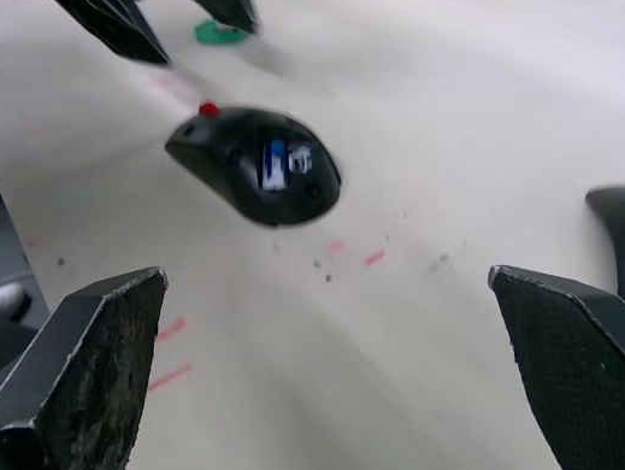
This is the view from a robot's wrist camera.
### Measured from the camera, is the point at (458, 250) farther than the point at (547, 289)?
yes

### Answer this for the image: the point at (581, 374) closer to the camera than the point at (35, 257)?
yes

### Which lies at the greater depth: the point at (537, 280) or the battery at (275, 163)?
battery at (275, 163)

### What's the distance to the point at (37, 200) from the camera position in centimeters? Just the number.
25.4

### What is the depth value of the point at (607, 294) in centimeters? Just the number.
7.8

### In three-dimensional space, how far apart are the battery at (275, 163) and the point at (537, 280) in centimeters? Just the number.
16.7

